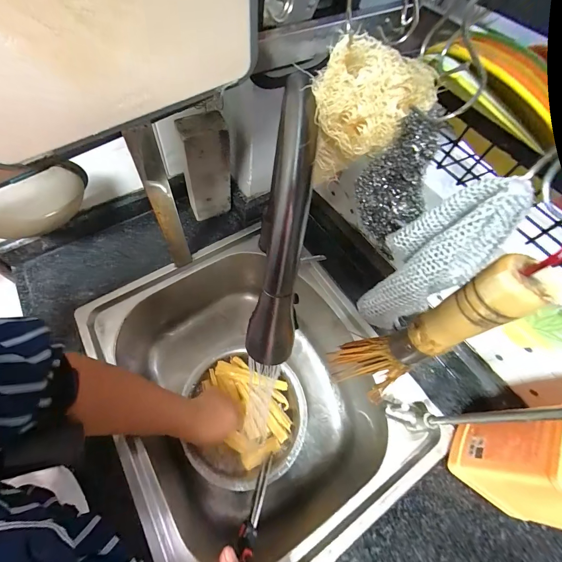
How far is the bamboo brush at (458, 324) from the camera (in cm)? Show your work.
Edge pixels: (335, 378), (561, 251)
Actual size across the line of sight ≈ 21.1 cm
Size in pixels = √((561 − 335)² + (378 − 251)²) = 259 px
Focal length ≈ 300 px
Distance from the camera = focal length × actual size / size in pixels = 300 × 21.1 / 259 = 24.4 cm
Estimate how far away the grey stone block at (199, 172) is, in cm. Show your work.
Edge pixels: (198, 113), (217, 216)
Actual size across the line of sight ≈ 18.2 cm
Size in pixels = √((217 − 198)² + (216 − 113)²) = 105 px
Distance from the camera = focal length × actual size / size in pixels = 300 × 18.2 / 105 = 52.0 cm
